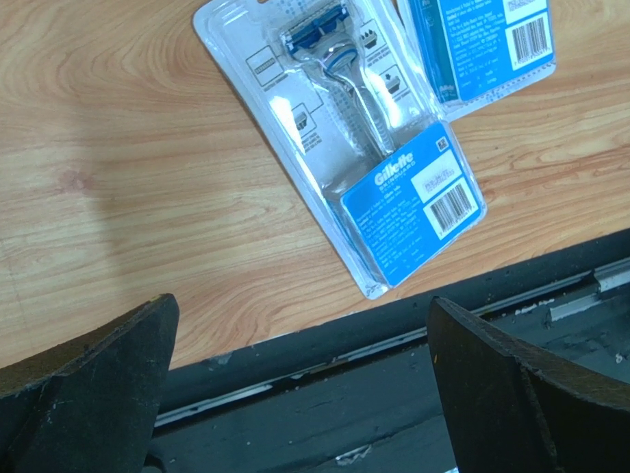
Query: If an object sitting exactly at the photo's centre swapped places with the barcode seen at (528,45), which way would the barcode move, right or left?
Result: left
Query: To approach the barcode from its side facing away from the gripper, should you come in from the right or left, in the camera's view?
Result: right
